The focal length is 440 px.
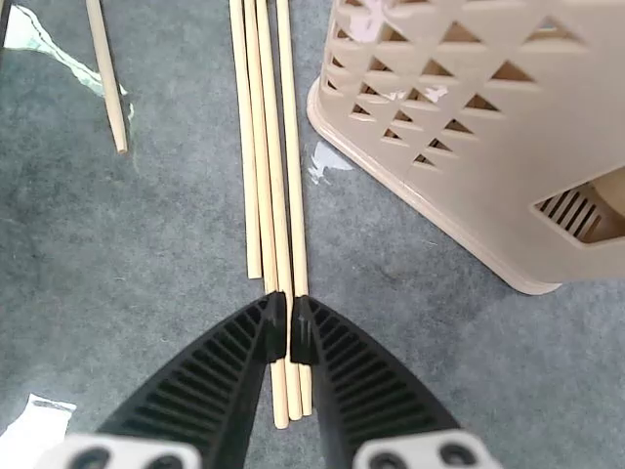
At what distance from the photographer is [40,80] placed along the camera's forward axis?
0.650ft

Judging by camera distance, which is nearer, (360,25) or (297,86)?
(360,25)

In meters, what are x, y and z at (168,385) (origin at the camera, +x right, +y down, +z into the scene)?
(-0.031, 0.031, 0.091)

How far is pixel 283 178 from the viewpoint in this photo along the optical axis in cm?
20.1

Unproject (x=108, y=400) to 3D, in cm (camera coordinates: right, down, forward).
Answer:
(-8.4, 6.5, 17.5)

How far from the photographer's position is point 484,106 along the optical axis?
0.407 ft

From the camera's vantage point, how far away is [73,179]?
191 mm

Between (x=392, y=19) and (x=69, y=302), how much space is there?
161 millimetres

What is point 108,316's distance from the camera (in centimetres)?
18.1

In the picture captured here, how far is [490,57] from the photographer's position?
10.7cm

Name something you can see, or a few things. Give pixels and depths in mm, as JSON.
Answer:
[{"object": "beige basket", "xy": [470, 147], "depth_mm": 141}]

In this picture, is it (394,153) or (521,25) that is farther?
(394,153)

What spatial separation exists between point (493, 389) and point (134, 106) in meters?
0.201

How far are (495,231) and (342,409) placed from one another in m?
0.115

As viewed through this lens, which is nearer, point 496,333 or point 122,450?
point 122,450

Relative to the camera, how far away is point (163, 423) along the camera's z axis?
3.22 inches

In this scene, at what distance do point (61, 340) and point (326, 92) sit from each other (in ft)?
0.479

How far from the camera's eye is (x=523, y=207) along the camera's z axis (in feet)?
0.487
